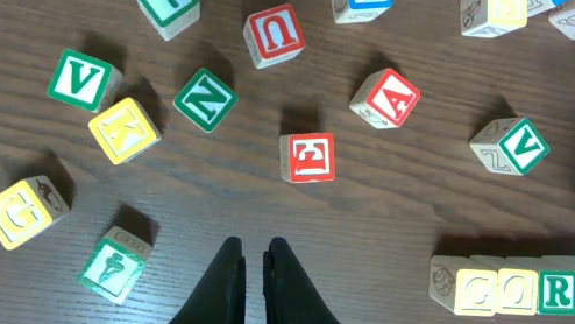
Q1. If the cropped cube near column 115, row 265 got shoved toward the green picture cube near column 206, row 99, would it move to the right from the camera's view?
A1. yes

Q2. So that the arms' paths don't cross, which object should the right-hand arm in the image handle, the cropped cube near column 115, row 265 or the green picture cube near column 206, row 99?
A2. the green picture cube

